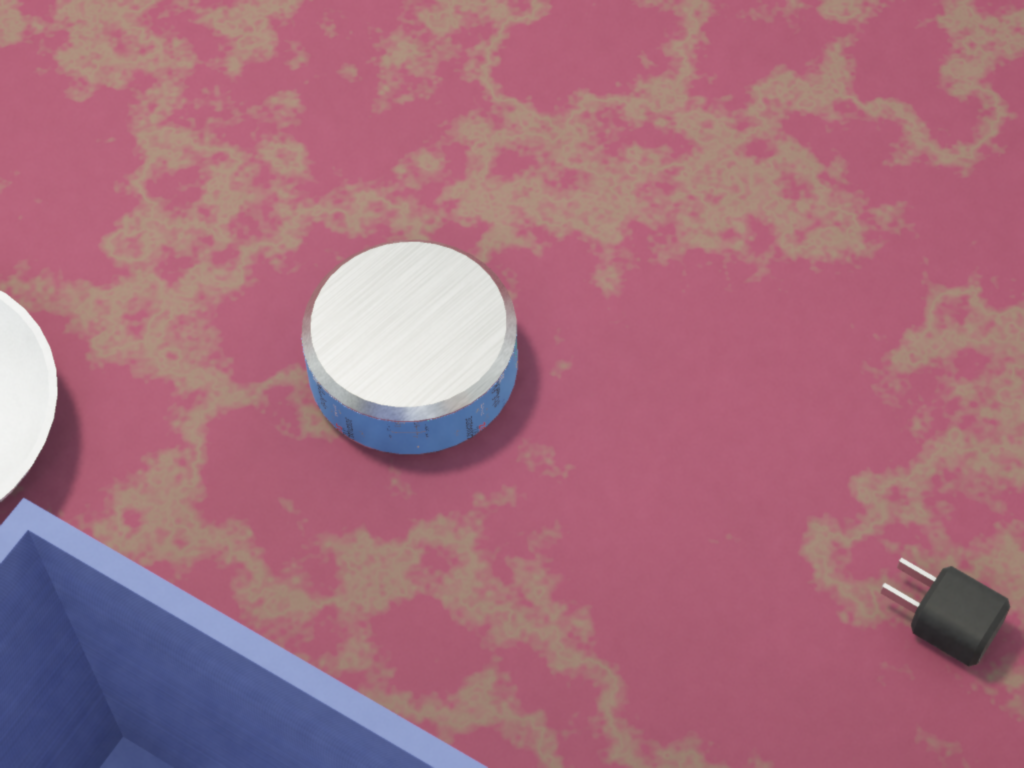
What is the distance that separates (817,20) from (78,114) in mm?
333

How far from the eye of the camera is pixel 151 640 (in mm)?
652

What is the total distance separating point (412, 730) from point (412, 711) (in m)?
0.19

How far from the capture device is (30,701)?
0.69 metres

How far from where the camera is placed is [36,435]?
2.688ft

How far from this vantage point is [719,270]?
0.88m

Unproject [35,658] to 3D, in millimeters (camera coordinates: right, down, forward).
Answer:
(-153, 88, 678)

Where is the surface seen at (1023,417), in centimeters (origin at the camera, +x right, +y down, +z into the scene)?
(20.5, 1.3, 84.3)

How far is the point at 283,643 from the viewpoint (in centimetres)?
79.7

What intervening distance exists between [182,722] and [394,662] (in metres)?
0.11

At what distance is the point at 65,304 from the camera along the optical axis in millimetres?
877

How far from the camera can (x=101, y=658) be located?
703mm

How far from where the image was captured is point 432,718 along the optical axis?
78.0 cm

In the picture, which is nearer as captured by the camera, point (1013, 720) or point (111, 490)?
point (1013, 720)

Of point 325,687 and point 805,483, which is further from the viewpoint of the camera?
point 805,483

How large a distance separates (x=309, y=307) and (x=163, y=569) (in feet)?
0.39

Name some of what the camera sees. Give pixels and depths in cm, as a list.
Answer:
- charger (953,612): 77.5 cm
